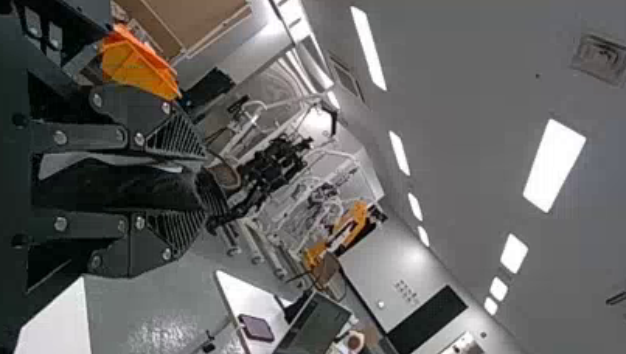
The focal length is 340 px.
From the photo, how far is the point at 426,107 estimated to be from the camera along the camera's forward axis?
3.933 m

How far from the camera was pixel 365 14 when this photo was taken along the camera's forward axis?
3.692 metres

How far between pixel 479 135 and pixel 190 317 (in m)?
3.050

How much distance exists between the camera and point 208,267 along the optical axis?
9.415 ft

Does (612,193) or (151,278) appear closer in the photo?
(151,278)

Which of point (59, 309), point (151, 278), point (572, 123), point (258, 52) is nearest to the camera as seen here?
point (59, 309)

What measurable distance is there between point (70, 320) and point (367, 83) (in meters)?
4.959

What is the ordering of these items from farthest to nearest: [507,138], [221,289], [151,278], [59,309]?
[507,138] → [151,278] → [221,289] → [59,309]

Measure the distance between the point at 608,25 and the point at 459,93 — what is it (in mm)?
1511

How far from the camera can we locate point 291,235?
5.837 metres

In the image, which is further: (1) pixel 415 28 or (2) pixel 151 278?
(1) pixel 415 28

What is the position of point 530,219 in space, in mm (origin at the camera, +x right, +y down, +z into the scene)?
(2371, 467, 3652)

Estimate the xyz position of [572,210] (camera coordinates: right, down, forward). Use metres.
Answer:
(2.276, 0.294, 2.933)

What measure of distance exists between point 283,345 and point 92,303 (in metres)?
1.134

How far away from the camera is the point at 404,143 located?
5293mm

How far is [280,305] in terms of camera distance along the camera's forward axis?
54.56 inches

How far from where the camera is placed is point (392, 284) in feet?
25.514

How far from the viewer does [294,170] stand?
11.501 ft

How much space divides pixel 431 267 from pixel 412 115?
15.467 ft

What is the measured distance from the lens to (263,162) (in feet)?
10.625

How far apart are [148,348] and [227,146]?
8.065ft

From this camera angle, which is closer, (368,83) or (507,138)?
(507,138)

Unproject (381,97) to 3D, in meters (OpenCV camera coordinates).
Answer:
(0.981, -1.152, 4.855)
